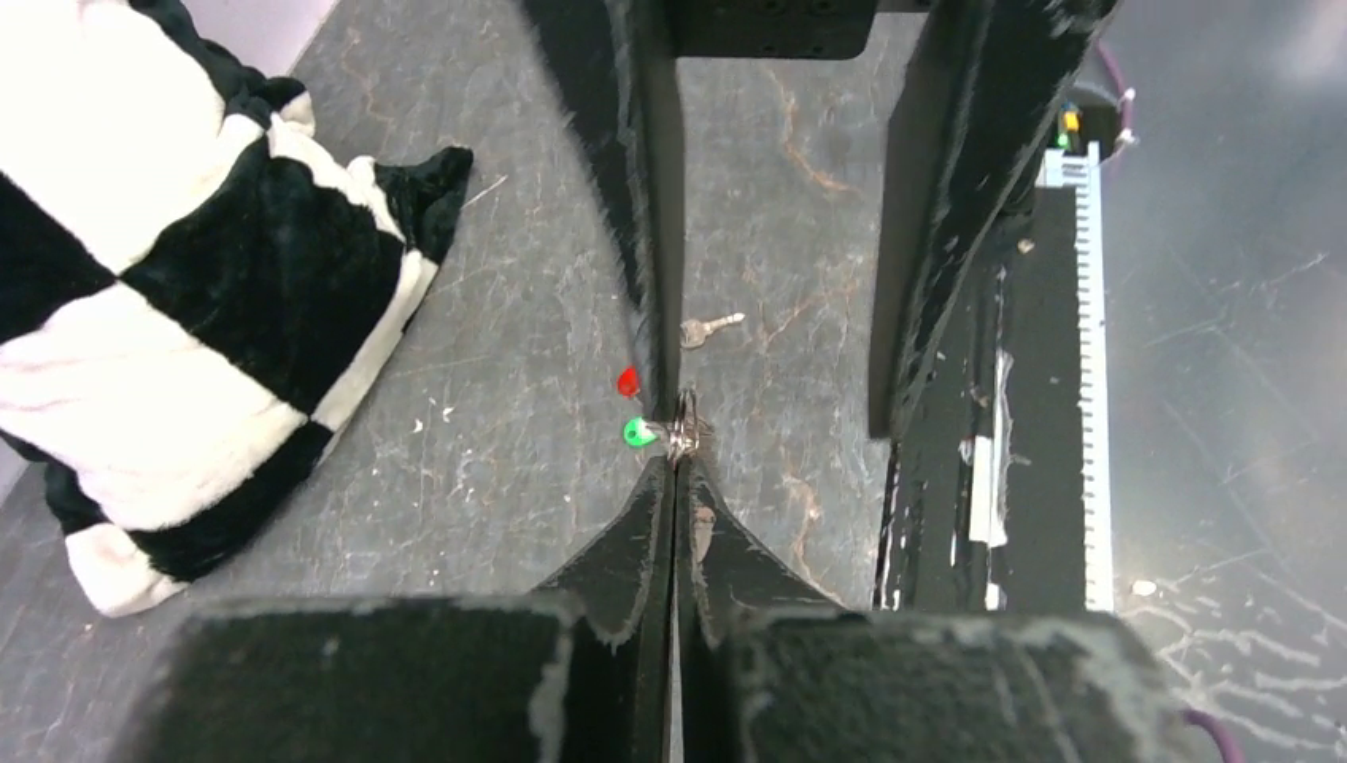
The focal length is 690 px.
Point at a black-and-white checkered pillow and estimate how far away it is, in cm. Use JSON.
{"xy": [221, 261], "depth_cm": 43.3}
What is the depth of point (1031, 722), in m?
0.030
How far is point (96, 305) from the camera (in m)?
0.407
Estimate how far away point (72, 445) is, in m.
0.431
